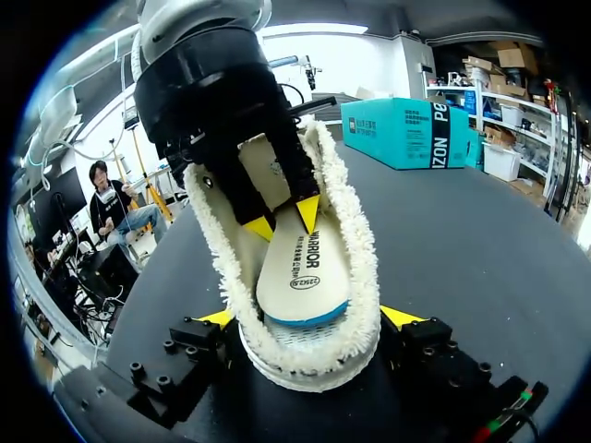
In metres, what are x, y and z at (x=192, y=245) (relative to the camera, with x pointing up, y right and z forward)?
(-0.012, -0.142, 0.208)

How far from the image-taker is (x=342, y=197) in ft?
0.319

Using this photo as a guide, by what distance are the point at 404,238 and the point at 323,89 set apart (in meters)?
3.174

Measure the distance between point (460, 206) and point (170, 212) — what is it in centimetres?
323.0

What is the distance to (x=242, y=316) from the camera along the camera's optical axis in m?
0.072

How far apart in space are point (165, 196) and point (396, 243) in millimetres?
3849

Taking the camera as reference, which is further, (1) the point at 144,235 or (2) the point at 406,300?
(1) the point at 144,235

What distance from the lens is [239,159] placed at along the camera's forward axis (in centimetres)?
13.4

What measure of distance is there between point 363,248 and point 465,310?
0.322 ft

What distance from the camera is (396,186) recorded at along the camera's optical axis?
10.70 inches

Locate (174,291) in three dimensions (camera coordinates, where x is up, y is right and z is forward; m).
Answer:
(-0.053, -0.125, 0.146)

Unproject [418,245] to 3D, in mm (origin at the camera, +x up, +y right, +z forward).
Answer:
(-9, 102, 159)

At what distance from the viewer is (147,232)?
225.9cm

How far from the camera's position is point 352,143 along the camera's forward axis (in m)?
0.529

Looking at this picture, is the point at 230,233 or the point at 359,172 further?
the point at 359,172

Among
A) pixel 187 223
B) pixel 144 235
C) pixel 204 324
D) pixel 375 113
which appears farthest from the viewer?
pixel 144 235

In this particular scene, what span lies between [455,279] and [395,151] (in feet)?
0.937

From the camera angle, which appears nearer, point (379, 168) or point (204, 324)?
point (204, 324)

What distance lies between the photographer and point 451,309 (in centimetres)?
9.9

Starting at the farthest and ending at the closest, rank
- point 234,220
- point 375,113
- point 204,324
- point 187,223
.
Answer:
point 375,113
point 187,223
point 234,220
point 204,324

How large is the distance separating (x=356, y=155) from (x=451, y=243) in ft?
1.235

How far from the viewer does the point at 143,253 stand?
1.689 meters

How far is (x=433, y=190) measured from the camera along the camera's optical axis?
0.251m
